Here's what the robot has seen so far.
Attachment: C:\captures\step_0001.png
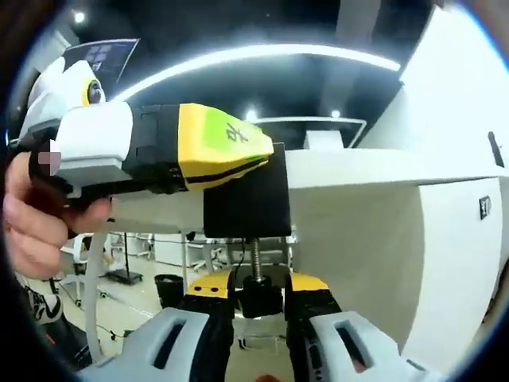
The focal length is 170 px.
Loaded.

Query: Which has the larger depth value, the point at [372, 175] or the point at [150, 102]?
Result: The point at [150, 102]
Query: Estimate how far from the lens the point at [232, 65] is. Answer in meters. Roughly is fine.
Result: 2.0 metres
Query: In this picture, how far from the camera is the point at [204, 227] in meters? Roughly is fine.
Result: 0.1 metres
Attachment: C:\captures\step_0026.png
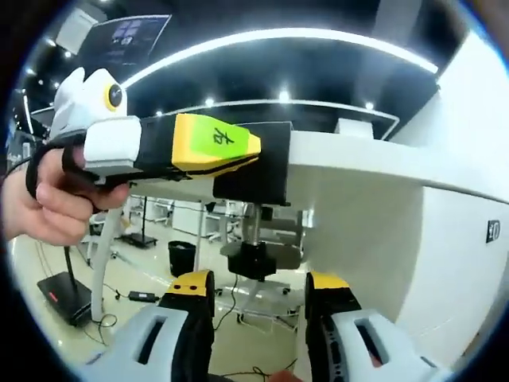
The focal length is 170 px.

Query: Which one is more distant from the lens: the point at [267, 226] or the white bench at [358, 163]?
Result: The point at [267, 226]
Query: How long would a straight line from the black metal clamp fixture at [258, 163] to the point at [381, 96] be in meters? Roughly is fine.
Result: 3.8 metres
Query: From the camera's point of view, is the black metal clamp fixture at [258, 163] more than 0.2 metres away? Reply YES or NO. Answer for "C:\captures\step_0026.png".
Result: NO
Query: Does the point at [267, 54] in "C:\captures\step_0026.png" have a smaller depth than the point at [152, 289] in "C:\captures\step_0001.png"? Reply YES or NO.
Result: NO
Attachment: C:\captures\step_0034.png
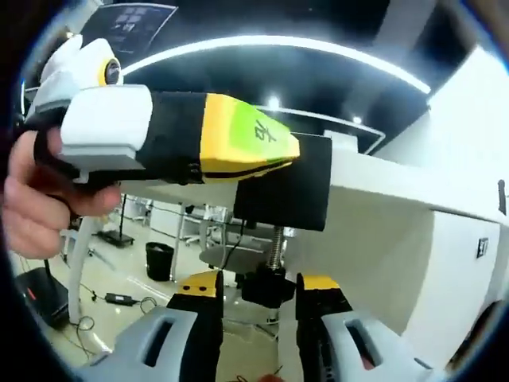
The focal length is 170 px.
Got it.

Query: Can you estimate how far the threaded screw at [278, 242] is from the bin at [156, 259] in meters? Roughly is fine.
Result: 1.3 metres
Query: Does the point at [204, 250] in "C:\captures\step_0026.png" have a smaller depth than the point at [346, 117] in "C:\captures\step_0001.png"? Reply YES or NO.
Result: YES
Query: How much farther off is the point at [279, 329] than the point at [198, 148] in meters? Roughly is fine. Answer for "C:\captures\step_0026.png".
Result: 0.6 metres
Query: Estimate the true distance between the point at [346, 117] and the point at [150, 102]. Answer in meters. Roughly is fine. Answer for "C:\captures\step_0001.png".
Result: 3.9 metres
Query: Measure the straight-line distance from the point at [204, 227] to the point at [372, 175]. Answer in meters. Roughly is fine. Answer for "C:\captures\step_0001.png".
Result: 0.1 metres
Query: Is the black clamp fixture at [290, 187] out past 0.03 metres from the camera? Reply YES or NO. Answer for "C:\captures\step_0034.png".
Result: YES
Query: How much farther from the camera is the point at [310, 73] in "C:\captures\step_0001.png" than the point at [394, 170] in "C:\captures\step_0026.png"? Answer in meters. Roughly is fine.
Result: 2.0 metres
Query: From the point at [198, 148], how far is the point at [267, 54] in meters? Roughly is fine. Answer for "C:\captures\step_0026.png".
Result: 2.8 metres
